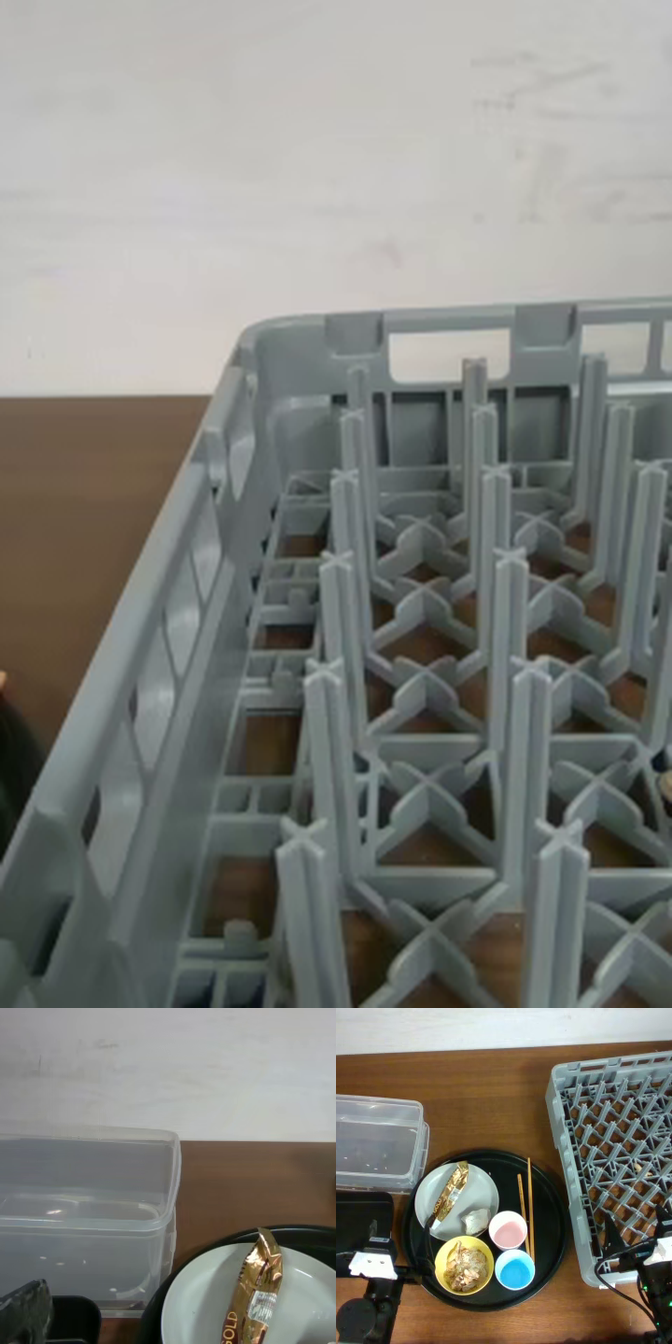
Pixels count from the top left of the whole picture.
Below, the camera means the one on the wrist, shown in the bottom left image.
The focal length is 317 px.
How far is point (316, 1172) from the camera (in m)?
0.56
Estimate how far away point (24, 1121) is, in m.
0.56
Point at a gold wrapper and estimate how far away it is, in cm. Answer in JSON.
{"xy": [257, 1289], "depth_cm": 28.0}
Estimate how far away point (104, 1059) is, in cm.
53.6
